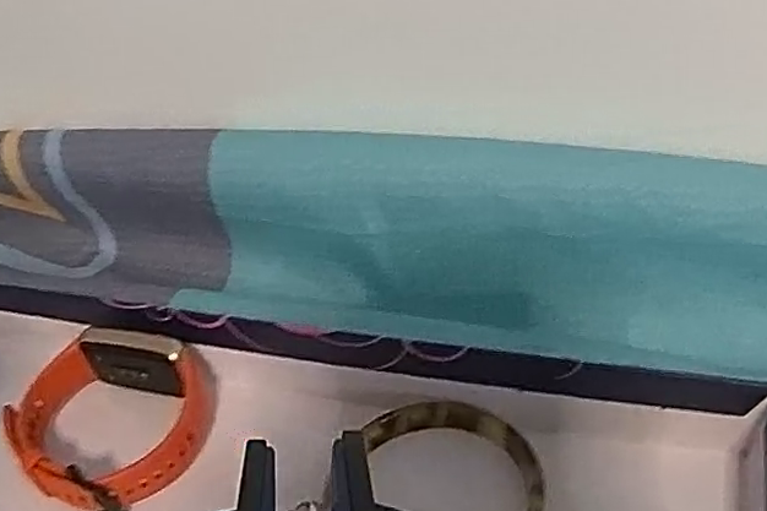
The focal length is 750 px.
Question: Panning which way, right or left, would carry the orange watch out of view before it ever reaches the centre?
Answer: right

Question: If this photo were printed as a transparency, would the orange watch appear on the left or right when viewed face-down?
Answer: right

